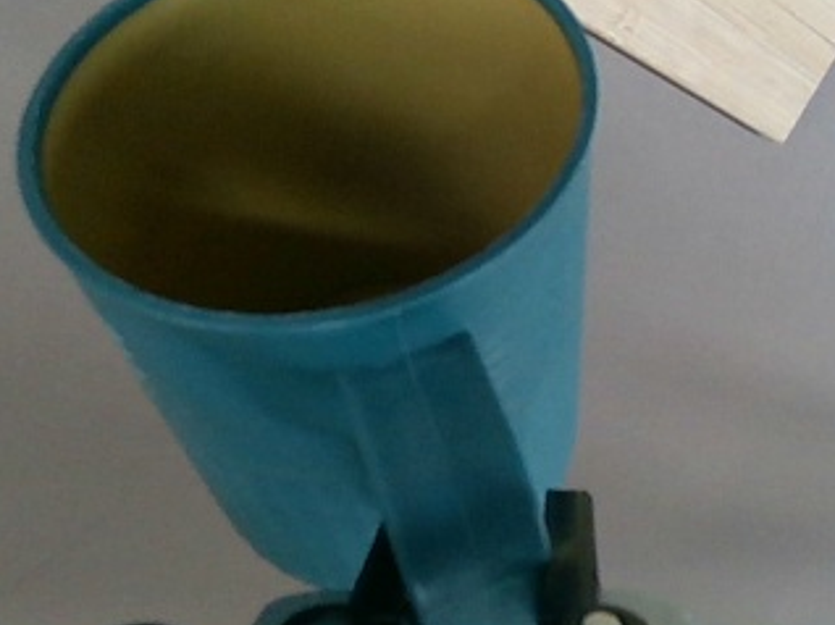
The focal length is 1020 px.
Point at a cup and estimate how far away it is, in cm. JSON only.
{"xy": [308, 153], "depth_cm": 18.5}
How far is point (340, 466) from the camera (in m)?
0.134
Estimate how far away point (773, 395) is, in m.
0.706
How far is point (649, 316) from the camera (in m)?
0.615
